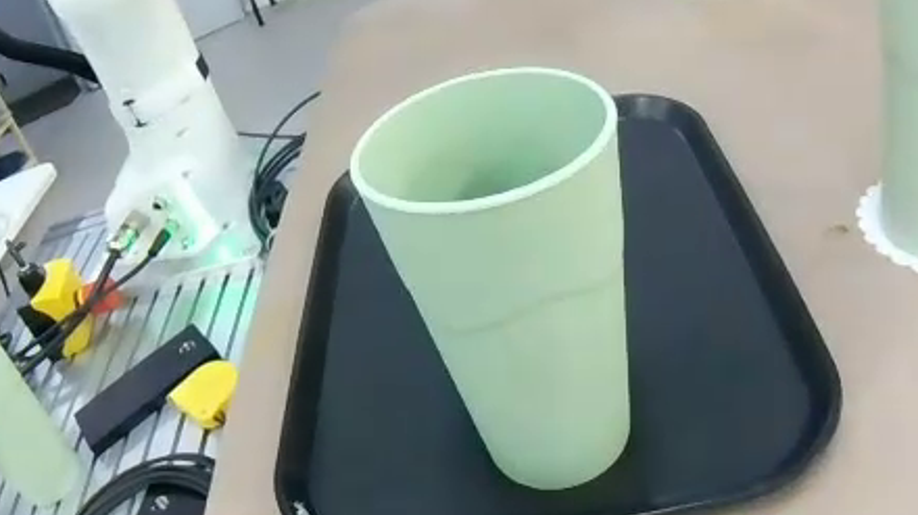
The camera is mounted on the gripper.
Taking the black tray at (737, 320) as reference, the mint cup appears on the left side in the photo.
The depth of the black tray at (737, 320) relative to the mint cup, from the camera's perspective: farther.
